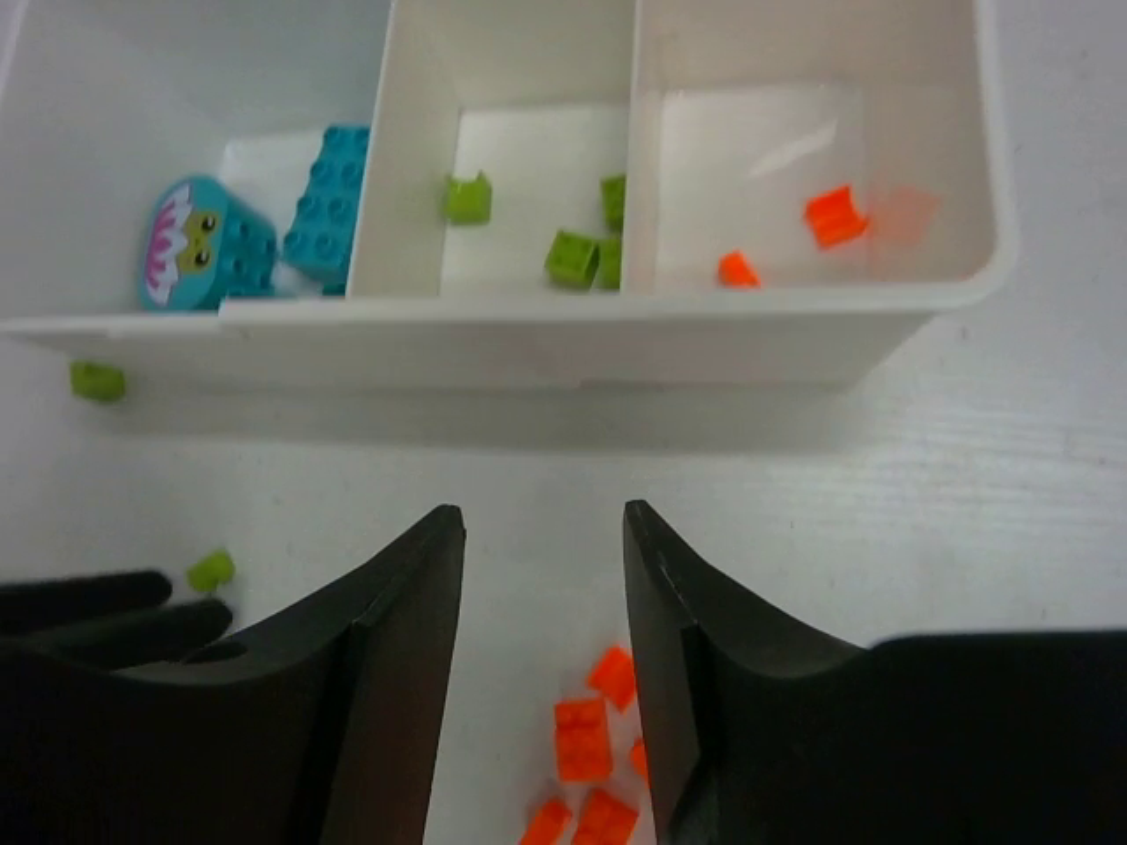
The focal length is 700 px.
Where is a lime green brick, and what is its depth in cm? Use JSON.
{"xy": [95, 382], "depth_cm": 30.3}
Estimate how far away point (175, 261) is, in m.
0.279
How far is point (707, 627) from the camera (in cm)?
8.1
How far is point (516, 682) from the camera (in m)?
0.244
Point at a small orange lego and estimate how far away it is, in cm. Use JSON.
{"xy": [585, 761], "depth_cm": 22.3}
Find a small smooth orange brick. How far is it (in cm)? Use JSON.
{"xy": [553, 817], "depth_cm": 22.4}
